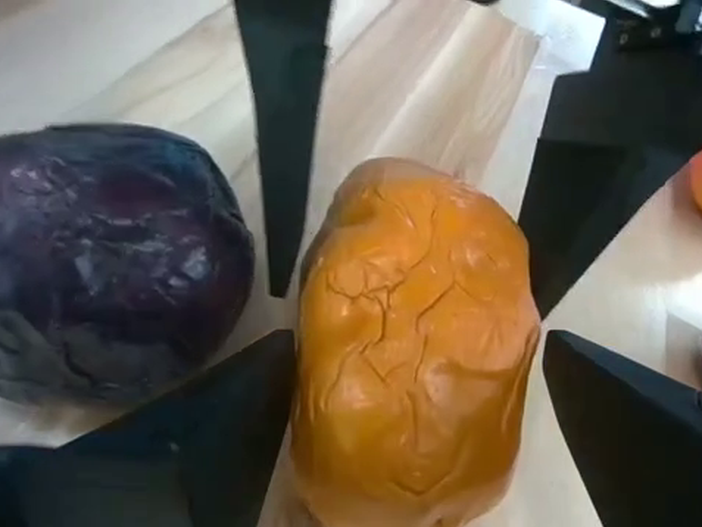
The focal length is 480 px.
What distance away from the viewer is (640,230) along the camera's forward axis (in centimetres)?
19.6

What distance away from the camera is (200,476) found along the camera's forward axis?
6.2 cm

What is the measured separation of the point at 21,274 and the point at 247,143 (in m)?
0.102

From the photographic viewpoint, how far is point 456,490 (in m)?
0.081

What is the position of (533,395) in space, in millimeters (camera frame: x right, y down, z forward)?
(57, 41, 143)

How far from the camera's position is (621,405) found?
0.245 feet

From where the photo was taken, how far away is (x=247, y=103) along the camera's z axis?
0.589 feet

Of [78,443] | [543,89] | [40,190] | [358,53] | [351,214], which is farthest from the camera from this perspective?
[543,89]

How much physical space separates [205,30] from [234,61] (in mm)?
20

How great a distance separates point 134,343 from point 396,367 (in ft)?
0.153

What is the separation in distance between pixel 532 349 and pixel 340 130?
11.9 cm

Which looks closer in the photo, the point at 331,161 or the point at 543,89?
the point at 331,161

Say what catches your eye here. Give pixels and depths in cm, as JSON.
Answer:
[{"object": "orange fruit", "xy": [412, 337], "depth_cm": 8.5}]

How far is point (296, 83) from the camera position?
0.086 meters

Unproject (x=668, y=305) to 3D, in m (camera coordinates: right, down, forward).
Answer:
(0.125, 0.016, 0.177)

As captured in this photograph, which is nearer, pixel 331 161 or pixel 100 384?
pixel 100 384

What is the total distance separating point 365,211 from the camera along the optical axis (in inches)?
4.04

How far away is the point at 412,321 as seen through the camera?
0.087 meters
